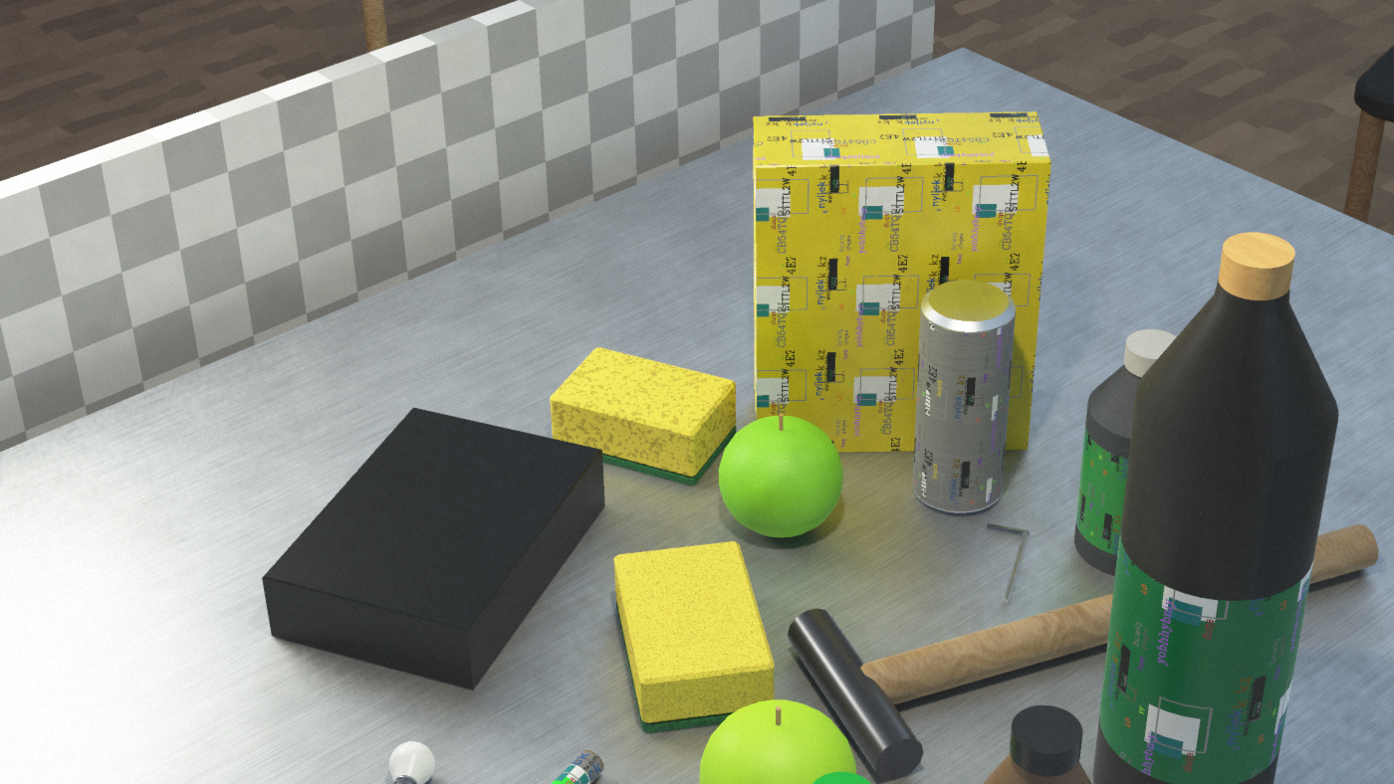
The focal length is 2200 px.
Depth to the surface at (735, 247), please.
approximately 1.56 m

Looking at this photo, what's the depth of the can @ (963, 395)?
approximately 1.24 m

depth of the box @ (879, 255)
approximately 1.27 m

Give me the depth of the surface at (367, 421).
approximately 1.38 m

the battery @ (581, 769) or the surface at (606, 278) nearer to camera
the battery @ (581, 769)

Taking depth into account, what's the distance between the can @ (963, 395) and the box @ (879, 255)?
approximately 0.10 m

Check whether the distance from the camera to the sponge @ (692, 635) exceeds 0.87 m.
yes

Tell me the distance between the sponge @ (692, 635) and the battery @ (581, 769).
approximately 0.10 m

